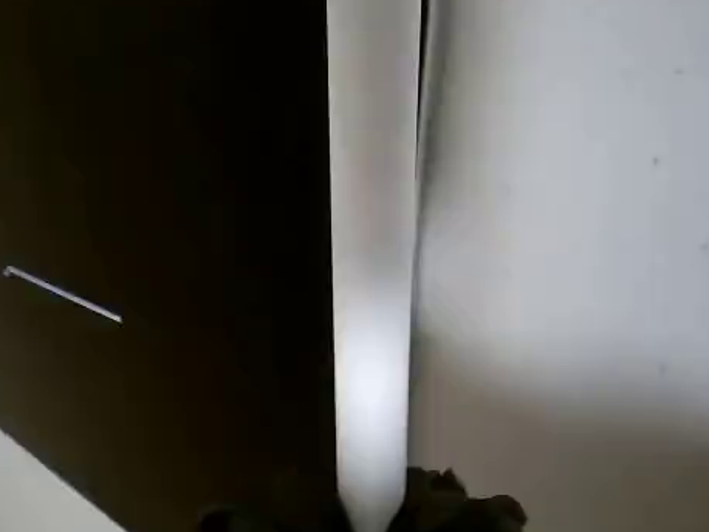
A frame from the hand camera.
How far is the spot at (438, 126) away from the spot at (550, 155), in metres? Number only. 0.026
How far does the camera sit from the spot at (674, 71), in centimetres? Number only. 11.1
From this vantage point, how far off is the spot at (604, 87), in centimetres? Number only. 11.7
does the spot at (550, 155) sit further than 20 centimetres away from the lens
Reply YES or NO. NO
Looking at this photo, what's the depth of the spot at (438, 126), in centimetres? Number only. 13.5
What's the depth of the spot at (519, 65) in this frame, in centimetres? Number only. 12.2
